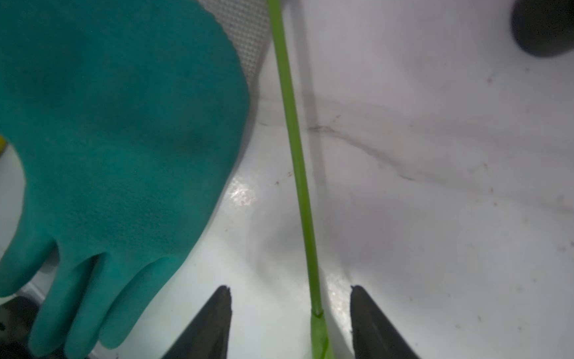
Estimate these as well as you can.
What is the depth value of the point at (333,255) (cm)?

10.8

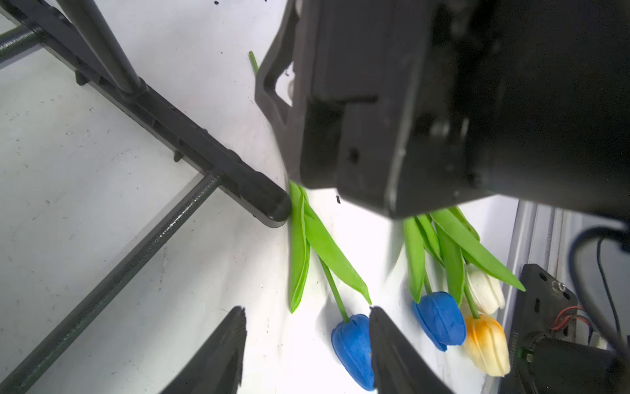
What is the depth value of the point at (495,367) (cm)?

18.8

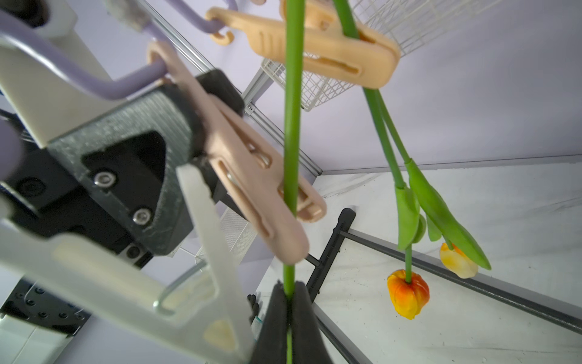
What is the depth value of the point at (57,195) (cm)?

8.3

